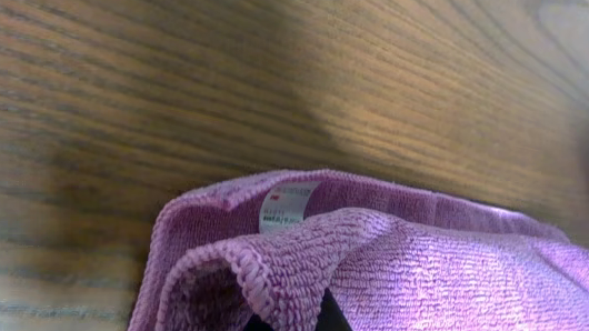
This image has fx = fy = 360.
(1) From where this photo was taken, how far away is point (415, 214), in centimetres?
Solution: About 18.2 cm from the camera.
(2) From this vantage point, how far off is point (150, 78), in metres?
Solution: The depth is 0.122 m.
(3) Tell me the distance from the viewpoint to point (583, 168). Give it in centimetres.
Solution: Maybe 31.0 cm.
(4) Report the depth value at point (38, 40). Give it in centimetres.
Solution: I'd say 10.6 cm.
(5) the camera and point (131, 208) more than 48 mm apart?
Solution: Yep
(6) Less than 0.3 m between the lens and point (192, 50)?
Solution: Yep
